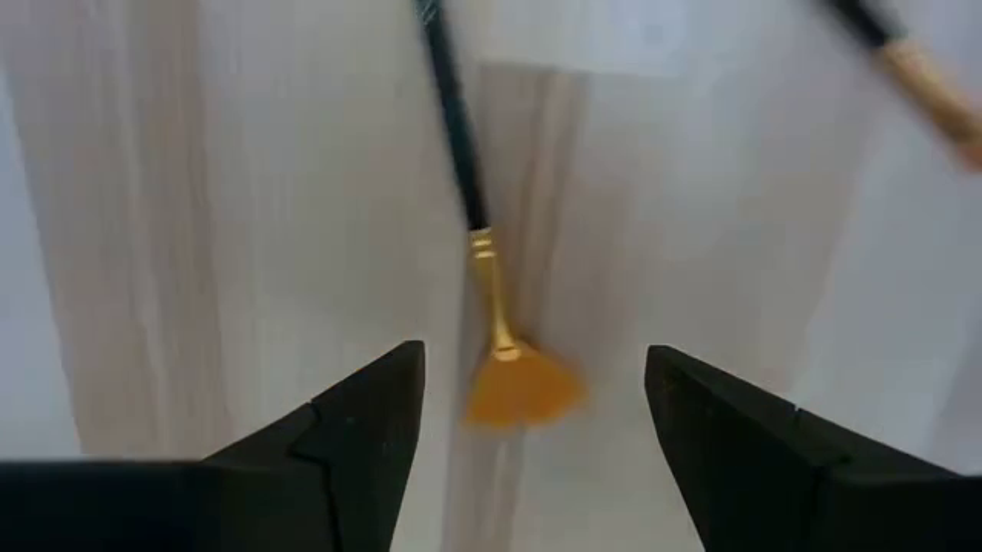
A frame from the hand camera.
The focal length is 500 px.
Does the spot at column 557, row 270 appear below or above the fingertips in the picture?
Above
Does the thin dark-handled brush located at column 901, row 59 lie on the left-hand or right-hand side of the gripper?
Right
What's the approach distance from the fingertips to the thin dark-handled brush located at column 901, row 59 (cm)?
About 2 cm
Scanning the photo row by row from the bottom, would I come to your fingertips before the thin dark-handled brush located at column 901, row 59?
Yes
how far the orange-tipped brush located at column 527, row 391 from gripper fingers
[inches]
About 1 in
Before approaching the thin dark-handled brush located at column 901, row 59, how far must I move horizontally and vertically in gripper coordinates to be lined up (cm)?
8 cm right, 6 cm up
